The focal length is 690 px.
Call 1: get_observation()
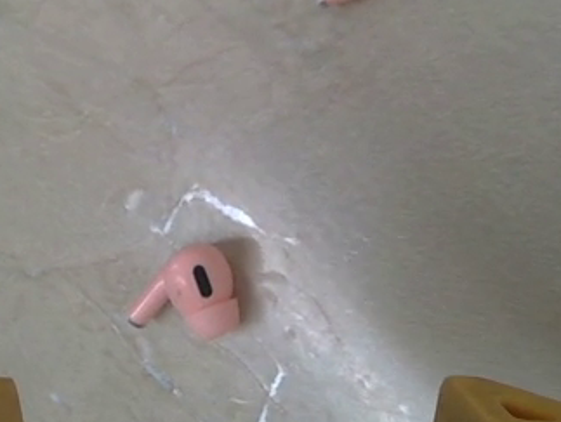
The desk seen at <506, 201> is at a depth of 14 cm.
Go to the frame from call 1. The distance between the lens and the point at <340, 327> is 15 cm.
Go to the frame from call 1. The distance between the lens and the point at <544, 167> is 13 cm.
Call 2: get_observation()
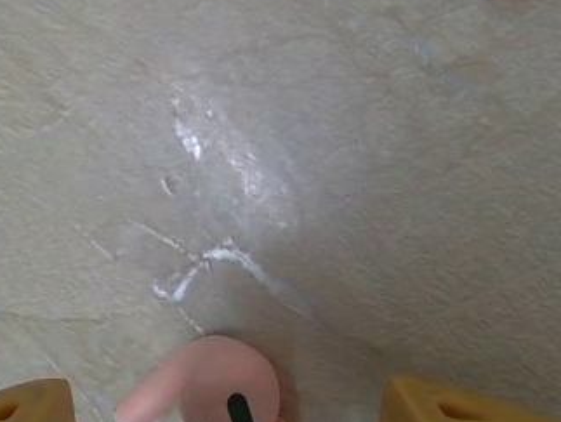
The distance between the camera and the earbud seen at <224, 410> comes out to 10 cm.
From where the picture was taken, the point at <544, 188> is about 9 cm away.
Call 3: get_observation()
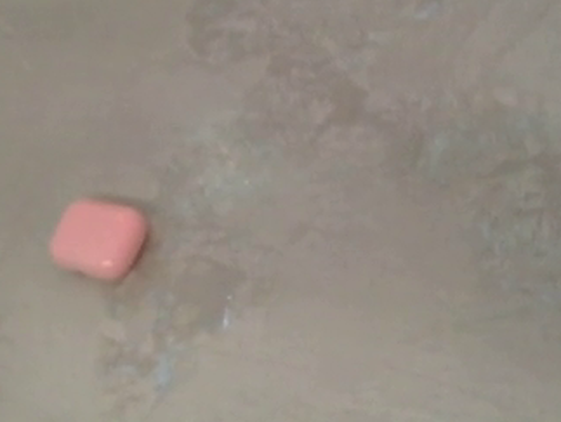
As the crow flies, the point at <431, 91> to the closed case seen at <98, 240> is 21 cm.
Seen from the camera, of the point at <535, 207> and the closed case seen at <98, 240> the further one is the closed case seen at <98, 240>.
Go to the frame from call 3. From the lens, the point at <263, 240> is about 37 cm away.
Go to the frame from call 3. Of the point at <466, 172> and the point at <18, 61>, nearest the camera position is the point at <466, 172>.
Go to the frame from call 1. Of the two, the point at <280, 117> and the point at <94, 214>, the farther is the point at <94, 214>.
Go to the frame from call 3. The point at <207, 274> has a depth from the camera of 37 cm.
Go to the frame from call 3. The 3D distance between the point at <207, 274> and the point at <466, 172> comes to 14 cm.
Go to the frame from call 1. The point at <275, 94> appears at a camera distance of 16 cm.
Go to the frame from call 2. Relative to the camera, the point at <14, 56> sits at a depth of 12 cm.
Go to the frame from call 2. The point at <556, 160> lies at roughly 9 cm from the camera.
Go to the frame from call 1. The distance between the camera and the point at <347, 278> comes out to 15 cm.
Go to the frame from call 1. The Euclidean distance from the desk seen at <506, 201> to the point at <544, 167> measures 1 cm.
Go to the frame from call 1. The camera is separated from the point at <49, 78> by 19 cm.
